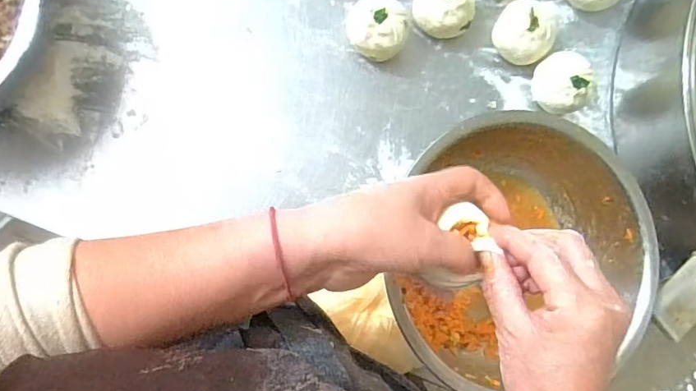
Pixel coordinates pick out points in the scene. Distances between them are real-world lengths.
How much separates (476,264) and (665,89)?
0.301 meters

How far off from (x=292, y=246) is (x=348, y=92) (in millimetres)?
276

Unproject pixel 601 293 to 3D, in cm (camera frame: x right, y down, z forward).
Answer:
(14.0, 5.5, 26.6)

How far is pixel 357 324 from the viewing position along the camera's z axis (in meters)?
0.428

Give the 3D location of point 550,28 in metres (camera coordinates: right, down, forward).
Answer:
(0.198, -0.163, 0.483)

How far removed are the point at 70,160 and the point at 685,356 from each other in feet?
2.178

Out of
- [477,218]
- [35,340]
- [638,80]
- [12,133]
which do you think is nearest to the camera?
[35,340]

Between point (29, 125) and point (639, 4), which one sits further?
point (639, 4)

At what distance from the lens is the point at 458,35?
0.500 meters

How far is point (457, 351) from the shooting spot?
1.474 ft

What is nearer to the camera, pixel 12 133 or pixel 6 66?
pixel 6 66

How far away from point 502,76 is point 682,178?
7.65 inches

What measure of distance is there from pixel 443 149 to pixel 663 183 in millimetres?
249

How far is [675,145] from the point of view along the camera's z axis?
1.480 ft

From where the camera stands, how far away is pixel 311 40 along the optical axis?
0.495 m

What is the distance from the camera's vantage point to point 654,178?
19.20 inches

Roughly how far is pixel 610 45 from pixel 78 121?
554 mm

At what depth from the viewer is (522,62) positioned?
0.500 metres

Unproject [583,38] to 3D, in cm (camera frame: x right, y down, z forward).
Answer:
(25.7, -17.1, 53.8)

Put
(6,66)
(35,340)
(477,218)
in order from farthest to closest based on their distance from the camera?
1. (6,66)
2. (477,218)
3. (35,340)

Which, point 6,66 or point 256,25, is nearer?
point 6,66

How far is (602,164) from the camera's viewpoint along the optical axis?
0.439 meters

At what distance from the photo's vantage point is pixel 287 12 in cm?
49.7
